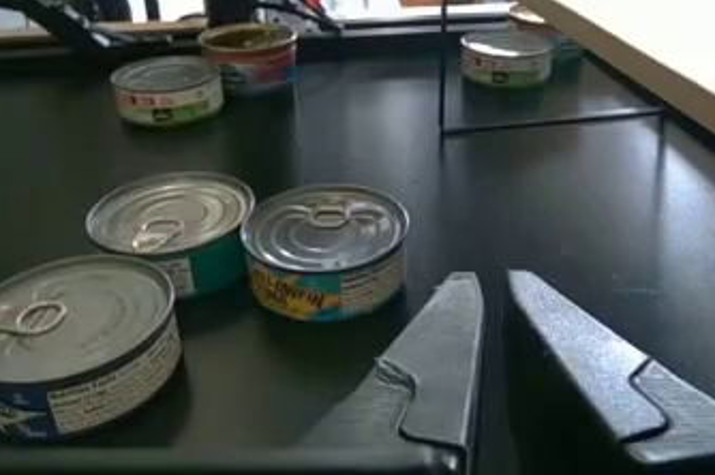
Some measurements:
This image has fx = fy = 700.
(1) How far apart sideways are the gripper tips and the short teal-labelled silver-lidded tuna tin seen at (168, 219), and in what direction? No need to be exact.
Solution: left: 15 cm
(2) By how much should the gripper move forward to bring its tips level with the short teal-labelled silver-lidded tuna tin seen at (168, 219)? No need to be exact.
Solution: 23 cm
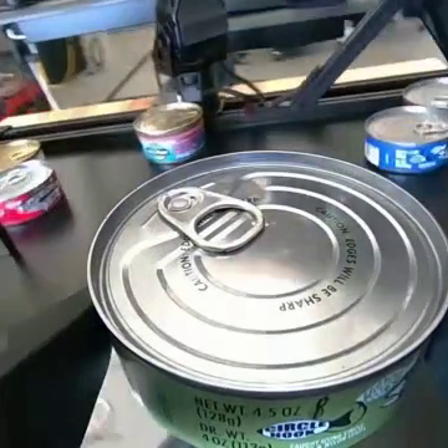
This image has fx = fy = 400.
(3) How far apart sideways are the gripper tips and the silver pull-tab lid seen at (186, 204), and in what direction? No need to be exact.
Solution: left: 2 cm
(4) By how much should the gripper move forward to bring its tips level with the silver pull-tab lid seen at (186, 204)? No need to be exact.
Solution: 1 cm
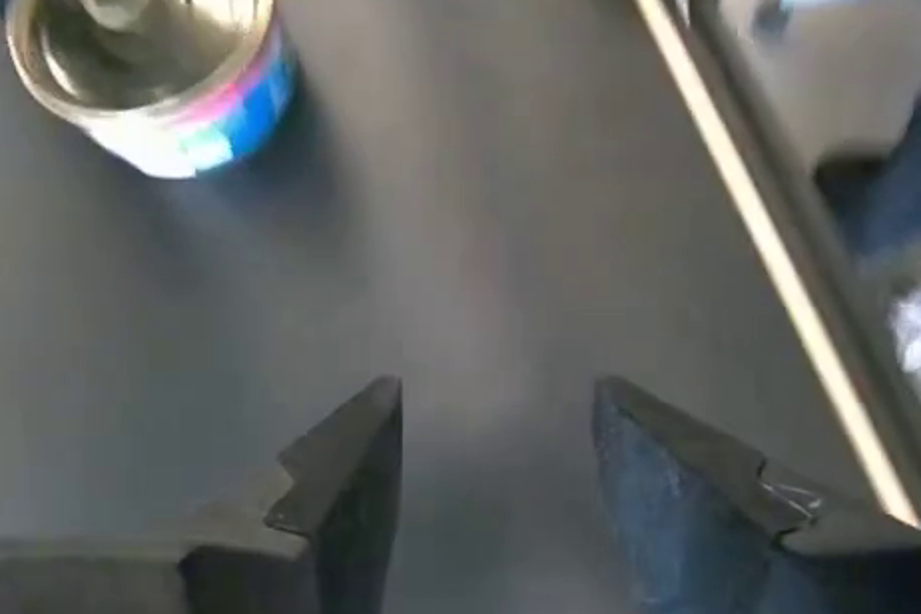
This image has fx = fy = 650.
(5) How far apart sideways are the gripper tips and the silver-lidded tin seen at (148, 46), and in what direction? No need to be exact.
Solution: left: 11 cm
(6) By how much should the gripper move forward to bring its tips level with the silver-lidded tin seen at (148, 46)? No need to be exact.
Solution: 13 cm
